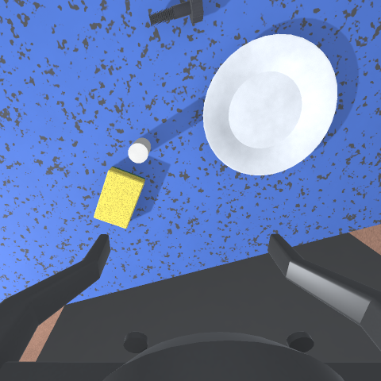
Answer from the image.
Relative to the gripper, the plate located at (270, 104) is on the right.
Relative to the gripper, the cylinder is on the left.
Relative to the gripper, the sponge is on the left.
